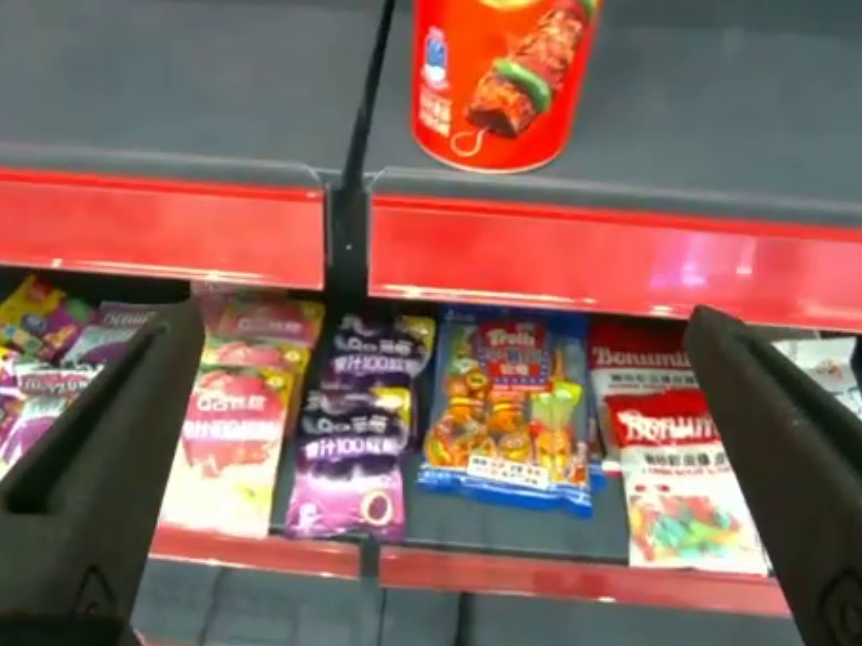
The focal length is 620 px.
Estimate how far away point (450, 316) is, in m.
0.660
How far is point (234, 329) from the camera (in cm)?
65.7
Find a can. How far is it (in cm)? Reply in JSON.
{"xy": [502, 50], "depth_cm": 20.0}
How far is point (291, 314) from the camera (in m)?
0.674
